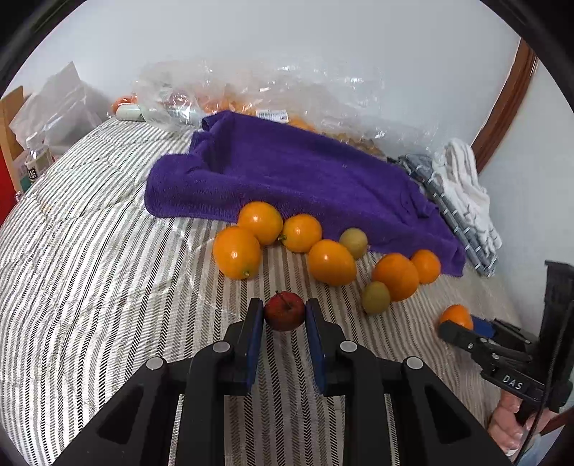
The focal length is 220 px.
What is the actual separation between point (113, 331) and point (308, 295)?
0.135 meters

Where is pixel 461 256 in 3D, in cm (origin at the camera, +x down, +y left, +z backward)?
(1.1, -25.5, -24.2)

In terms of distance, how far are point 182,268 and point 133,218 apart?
0.068 metres

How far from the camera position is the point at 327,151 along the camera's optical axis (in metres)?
0.333

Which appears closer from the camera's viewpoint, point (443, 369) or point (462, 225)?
point (443, 369)

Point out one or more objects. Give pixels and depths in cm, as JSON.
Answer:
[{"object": "small red apple", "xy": [283, 310], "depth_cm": 11.1}]

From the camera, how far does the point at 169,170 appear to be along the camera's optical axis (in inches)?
5.66

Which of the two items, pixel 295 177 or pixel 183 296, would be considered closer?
pixel 183 296

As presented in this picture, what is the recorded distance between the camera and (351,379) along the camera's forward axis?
2.42 inches

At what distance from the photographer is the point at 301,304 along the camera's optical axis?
11.5 centimetres

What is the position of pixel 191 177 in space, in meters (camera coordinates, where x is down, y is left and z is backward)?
(-0.052, 0.069, -0.147)

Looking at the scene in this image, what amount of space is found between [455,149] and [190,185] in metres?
0.537

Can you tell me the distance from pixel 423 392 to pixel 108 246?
0.198 meters

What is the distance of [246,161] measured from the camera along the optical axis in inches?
9.87

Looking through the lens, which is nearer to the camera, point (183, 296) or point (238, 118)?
point (183, 296)

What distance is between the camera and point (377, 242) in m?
0.208

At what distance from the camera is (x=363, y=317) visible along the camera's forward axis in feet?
0.518

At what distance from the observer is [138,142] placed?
0.230m
